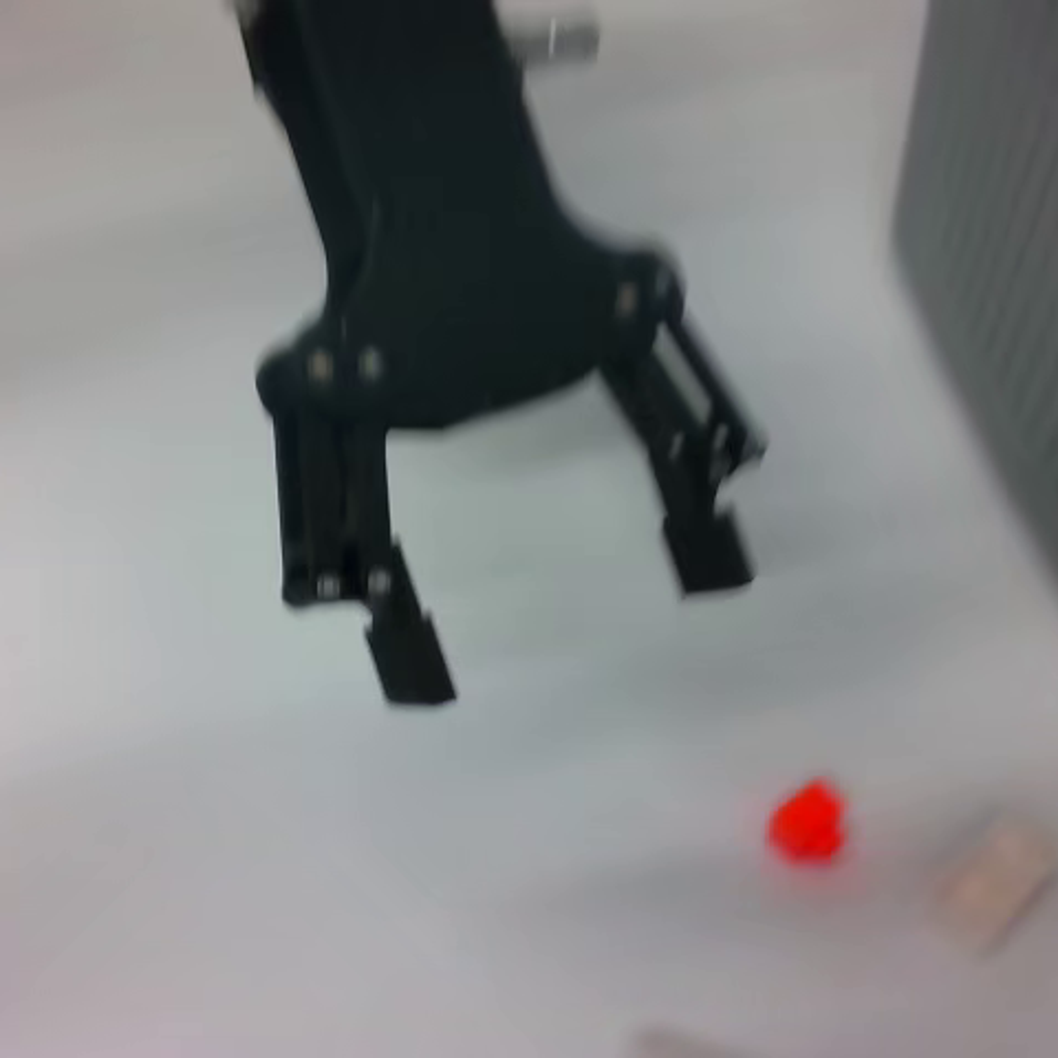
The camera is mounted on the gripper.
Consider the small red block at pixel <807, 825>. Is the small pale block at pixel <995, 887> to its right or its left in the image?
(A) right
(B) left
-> A
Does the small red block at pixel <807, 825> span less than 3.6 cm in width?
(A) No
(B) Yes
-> B
